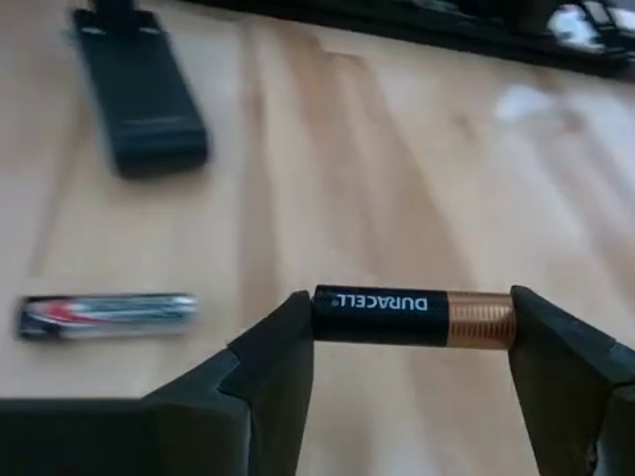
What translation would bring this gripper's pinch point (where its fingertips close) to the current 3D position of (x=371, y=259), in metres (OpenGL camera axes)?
(0.004, 0.009, -0.086)

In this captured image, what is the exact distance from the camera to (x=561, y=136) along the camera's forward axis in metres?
0.30

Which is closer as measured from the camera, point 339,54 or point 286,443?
point 286,443

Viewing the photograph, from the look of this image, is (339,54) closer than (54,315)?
No

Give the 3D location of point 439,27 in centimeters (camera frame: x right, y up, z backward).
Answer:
(9.7, 16.6, -33.1)

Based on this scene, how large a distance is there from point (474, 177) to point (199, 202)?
0.15 m

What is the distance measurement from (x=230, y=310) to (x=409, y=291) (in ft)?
0.28

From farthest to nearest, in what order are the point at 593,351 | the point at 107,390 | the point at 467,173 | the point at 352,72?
the point at 352,72
the point at 467,173
the point at 107,390
the point at 593,351

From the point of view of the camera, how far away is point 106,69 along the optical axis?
7.93 inches

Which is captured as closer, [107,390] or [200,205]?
[107,390]

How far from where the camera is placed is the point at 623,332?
0.650 feet

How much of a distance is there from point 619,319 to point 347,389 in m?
0.15

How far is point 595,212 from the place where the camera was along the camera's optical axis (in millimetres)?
252

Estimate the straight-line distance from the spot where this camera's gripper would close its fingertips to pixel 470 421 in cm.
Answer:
7.9

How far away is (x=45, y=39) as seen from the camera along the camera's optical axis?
239 mm

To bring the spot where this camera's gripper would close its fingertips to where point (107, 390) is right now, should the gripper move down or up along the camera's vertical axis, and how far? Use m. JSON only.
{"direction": "down", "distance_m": 0.029}

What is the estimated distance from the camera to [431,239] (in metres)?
0.21

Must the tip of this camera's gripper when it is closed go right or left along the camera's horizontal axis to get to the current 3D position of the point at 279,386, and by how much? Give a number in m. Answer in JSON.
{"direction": "left", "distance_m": 0.027}

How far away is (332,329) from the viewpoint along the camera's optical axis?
101 mm

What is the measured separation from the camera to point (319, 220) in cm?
20.2

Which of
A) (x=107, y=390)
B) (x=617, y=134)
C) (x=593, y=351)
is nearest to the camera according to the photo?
(x=593, y=351)

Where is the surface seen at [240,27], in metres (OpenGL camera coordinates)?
(-0.051, 0.140, -0.290)

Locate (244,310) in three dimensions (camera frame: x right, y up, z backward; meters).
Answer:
(-0.027, -0.027, -0.166)

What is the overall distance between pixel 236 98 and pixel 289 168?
0.191 ft

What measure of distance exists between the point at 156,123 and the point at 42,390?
109mm

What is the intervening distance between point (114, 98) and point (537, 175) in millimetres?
238

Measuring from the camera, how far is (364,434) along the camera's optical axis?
0.15 m
